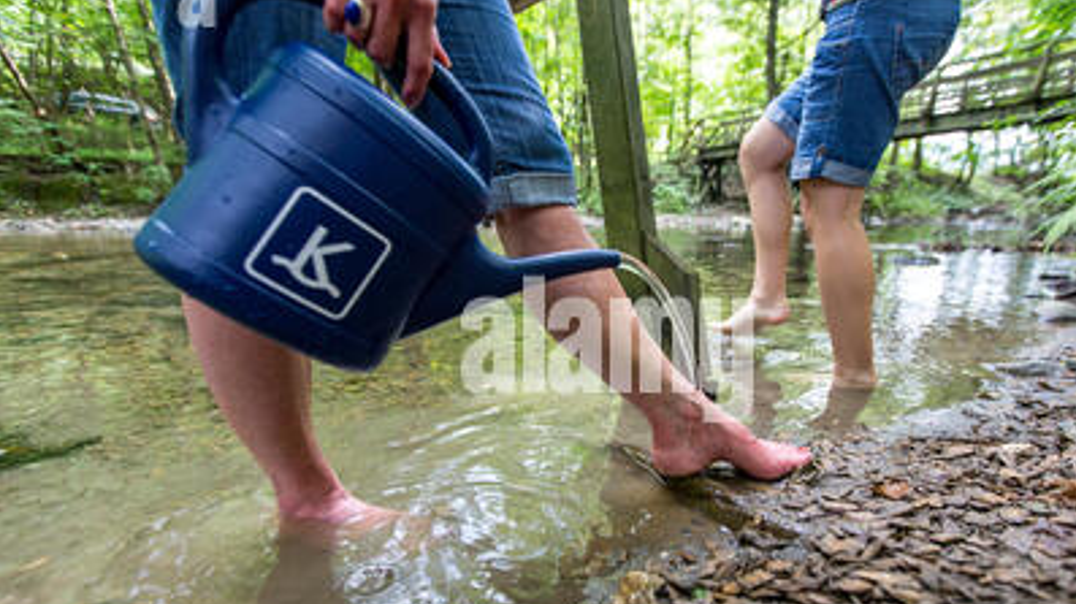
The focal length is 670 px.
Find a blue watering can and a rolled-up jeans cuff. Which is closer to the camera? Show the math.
Blue watering can: at (326, 196), depth ≈ 57.2 cm
Rolled-up jeans cuff: at (532, 190), depth ≈ 86.5 cm
Depths: 57.2 < 86.5
Answer: blue watering can
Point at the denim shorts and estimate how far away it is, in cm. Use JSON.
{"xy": [868, 74], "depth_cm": 116.9}
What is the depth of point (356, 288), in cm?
59.6
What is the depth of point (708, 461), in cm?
97.7
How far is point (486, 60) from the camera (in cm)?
81.8
